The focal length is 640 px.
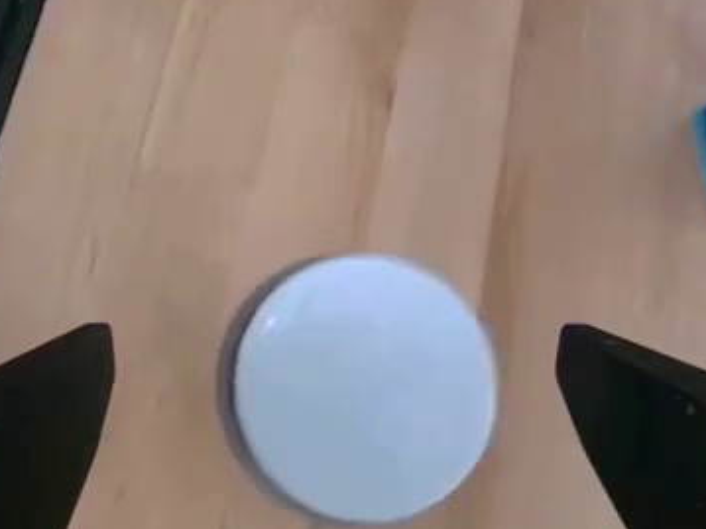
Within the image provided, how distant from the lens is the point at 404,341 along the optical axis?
4.77 inches

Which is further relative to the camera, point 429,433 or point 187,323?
point 187,323

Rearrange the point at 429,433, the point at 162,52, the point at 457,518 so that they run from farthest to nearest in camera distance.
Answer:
1. the point at 162,52
2. the point at 457,518
3. the point at 429,433

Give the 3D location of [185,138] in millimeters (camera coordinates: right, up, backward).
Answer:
(-66, 49, -243)

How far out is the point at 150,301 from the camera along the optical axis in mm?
229

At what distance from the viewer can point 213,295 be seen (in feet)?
0.76

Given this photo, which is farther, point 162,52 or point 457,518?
point 162,52

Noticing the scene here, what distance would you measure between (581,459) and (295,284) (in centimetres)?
16.0

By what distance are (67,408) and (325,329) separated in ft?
0.16

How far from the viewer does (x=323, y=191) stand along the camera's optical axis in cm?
24.5

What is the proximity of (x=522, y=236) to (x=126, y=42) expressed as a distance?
175 mm

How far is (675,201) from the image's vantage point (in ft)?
0.86

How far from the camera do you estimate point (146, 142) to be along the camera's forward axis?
240mm

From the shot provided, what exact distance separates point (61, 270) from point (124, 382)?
4.8 centimetres

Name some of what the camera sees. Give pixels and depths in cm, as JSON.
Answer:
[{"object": "cap", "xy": [360, 386], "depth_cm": 11.8}]

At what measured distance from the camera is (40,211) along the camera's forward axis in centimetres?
23.0

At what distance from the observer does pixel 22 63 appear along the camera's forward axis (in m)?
0.24

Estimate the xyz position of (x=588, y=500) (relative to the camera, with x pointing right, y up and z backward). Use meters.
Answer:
(0.081, -0.082, -0.235)
